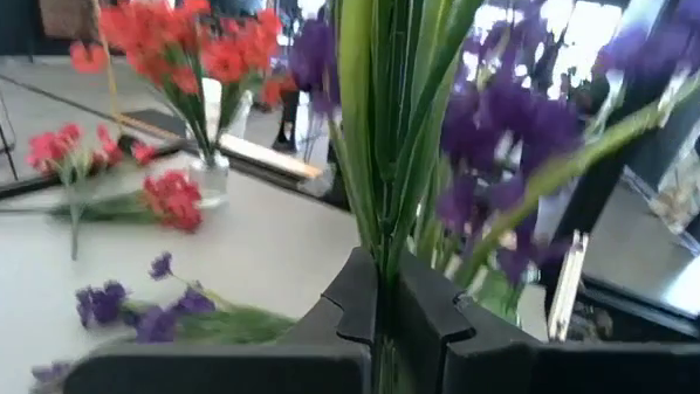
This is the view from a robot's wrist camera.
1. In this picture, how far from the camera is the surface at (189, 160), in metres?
0.738
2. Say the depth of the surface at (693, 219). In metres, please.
3.455
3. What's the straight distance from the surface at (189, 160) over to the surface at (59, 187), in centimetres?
22.4
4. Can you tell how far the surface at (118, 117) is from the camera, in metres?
3.327
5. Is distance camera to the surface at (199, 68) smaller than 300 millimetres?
No
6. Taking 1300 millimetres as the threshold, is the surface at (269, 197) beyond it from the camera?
No
